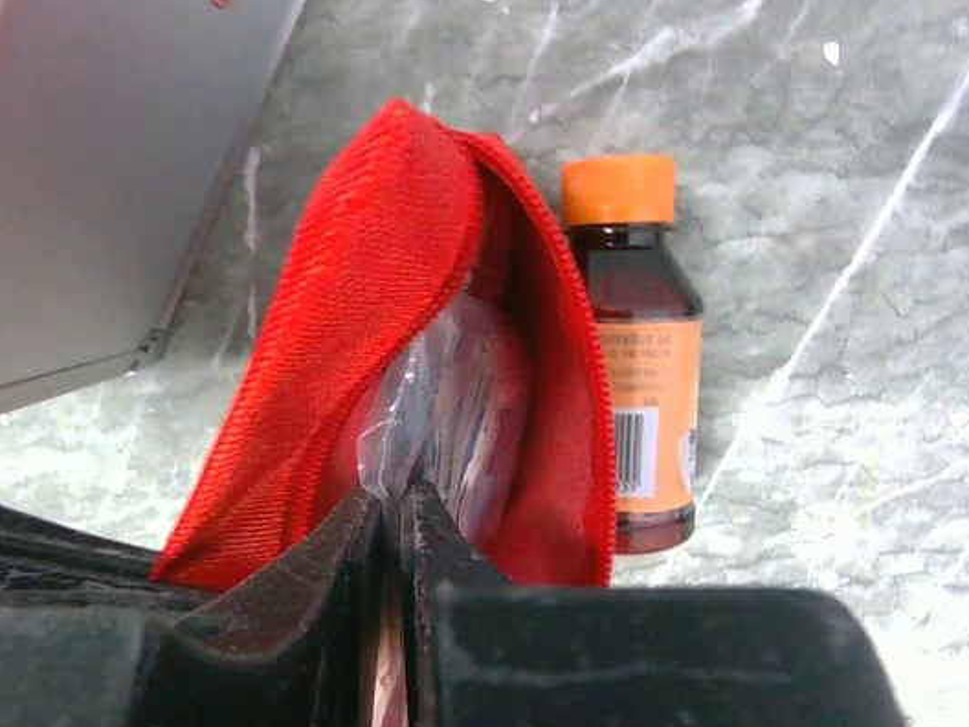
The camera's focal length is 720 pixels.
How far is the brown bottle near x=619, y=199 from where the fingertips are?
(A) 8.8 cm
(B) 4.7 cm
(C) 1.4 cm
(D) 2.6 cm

(A)

